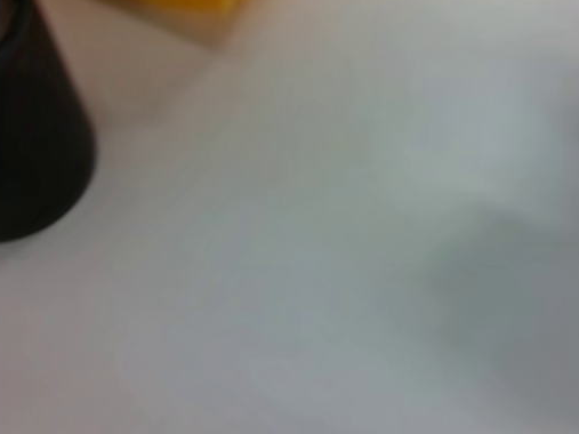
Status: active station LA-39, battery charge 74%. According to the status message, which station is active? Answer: The active station is LA-39.
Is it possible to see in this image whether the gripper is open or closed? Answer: No, it cannot be determined
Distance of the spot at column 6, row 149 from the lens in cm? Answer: The spot at column 6, row 149 sits about 23.2 cm away.
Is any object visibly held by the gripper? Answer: No, nothing visibly held
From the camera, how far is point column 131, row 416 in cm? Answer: Roughly 25.7 cm.
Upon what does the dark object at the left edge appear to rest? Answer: A pale, whitish surface
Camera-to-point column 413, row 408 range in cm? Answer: 26.4 cm from the camera.
